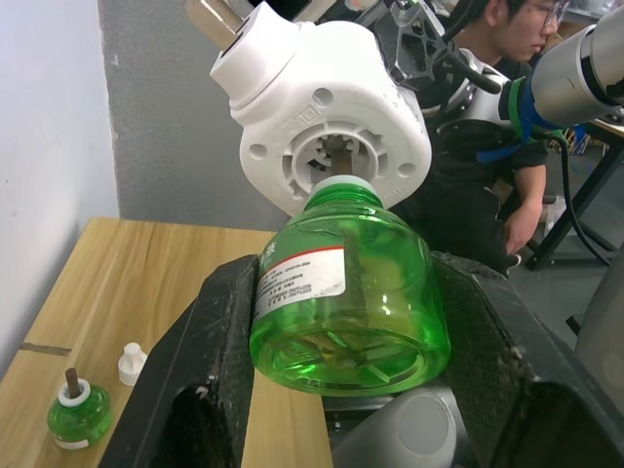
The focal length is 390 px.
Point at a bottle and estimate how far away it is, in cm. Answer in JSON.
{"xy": [347, 324], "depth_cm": 6.9}
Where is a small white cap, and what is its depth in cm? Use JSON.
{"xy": [131, 363], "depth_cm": 34.5}
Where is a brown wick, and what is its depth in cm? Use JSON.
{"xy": [70, 374], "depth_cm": 27.9}
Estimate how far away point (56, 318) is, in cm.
39.9
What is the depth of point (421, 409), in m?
0.398
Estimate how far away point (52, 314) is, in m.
0.402
